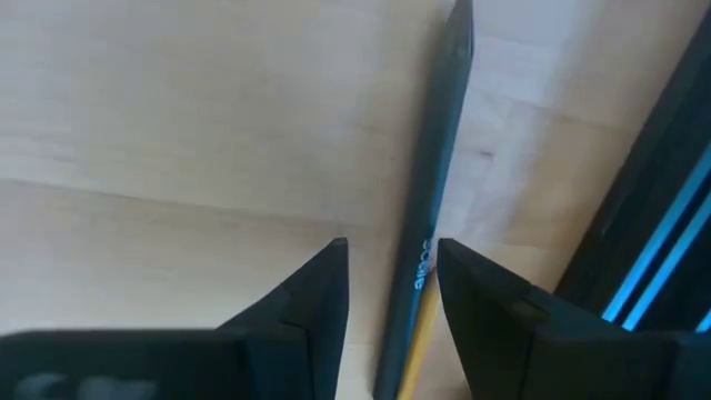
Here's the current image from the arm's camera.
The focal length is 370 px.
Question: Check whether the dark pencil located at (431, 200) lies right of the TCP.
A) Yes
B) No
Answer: A

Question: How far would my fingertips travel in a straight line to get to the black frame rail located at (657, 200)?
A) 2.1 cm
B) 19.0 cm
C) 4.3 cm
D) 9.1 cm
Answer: D

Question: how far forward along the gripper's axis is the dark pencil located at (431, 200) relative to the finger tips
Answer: 0.8 cm.

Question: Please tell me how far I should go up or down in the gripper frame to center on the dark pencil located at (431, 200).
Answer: Up: 1.7 cm.

